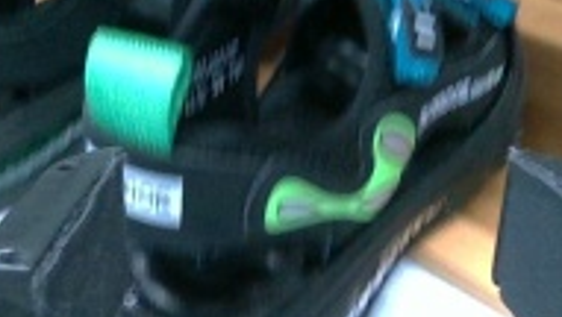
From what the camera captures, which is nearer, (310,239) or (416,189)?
(310,239)

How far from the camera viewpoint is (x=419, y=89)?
6.64 inches

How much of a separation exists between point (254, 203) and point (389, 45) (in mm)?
60

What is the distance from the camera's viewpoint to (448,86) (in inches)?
7.16

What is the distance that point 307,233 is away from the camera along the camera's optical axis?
0.486ft

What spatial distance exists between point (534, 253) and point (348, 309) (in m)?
0.09

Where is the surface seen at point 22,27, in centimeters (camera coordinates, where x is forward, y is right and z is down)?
(18.8, -7.8, -3.9)

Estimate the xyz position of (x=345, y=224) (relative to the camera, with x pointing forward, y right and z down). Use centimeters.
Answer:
(15.7, 1.5, 1.6)

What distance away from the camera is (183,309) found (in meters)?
0.15

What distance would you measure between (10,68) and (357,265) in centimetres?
12.0

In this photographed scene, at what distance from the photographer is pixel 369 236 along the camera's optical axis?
0.557ft

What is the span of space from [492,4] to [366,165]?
89 mm

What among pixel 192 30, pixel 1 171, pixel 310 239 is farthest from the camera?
pixel 1 171

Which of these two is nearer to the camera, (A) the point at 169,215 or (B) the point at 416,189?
(A) the point at 169,215

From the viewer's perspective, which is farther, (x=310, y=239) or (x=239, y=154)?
(x=310, y=239)

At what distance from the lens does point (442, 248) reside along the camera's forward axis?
0.20 m

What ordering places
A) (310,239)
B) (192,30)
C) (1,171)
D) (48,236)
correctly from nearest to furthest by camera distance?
(48,236), (310,239), (192,30), (1,171)

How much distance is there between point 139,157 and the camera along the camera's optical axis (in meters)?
0.12

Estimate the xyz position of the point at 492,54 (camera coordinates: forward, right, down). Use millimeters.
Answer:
(199, 65, -32)

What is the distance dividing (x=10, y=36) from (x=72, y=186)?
0.12 m

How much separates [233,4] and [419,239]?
92mm

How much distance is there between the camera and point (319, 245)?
0.522 ft

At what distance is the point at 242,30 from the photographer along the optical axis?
186 mm
